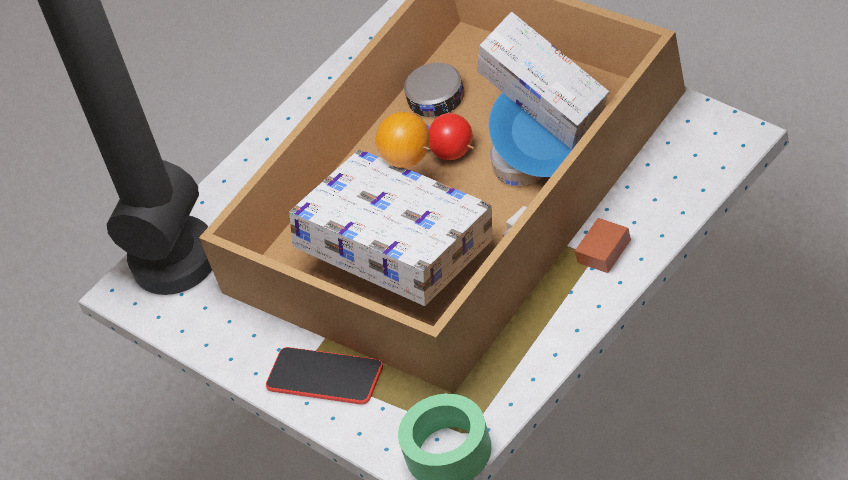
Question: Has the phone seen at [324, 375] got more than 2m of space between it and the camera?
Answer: yes

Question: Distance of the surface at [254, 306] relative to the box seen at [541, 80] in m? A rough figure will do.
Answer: 0.5

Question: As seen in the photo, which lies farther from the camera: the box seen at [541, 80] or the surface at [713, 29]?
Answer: surface at [713, 29]

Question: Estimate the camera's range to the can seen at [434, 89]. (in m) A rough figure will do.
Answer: 3.5

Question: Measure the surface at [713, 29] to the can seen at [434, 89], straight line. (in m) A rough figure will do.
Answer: 1.1

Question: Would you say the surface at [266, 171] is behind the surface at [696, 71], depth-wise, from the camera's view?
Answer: no

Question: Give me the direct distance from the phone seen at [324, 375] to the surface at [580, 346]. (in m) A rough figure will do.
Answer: 0.3

